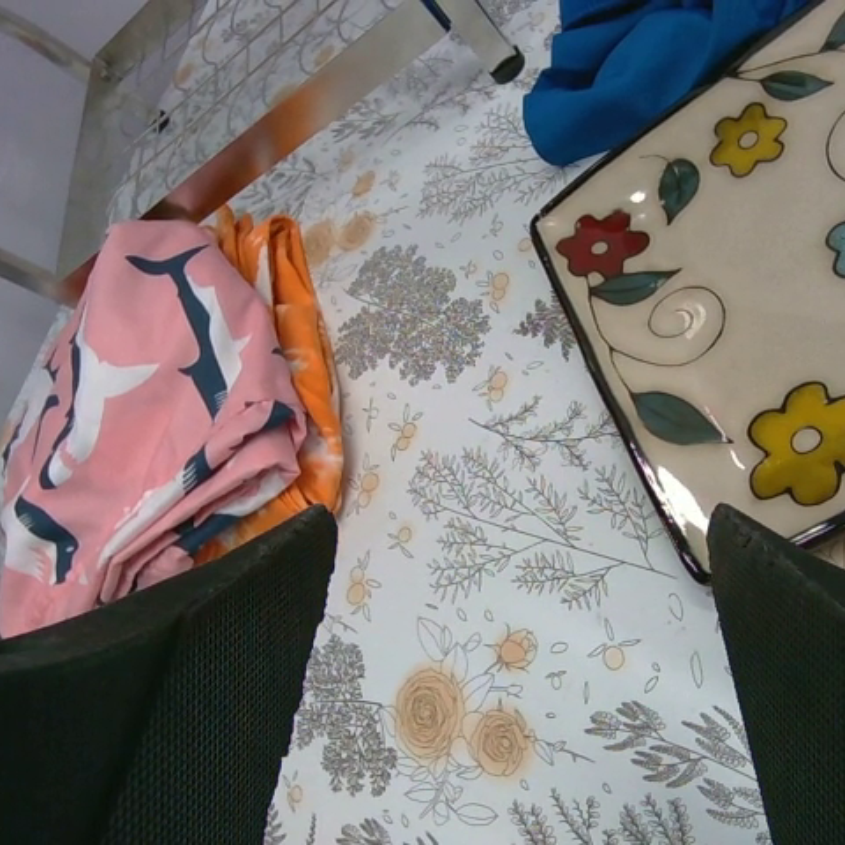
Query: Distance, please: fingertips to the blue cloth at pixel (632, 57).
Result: It measures 10.9in.
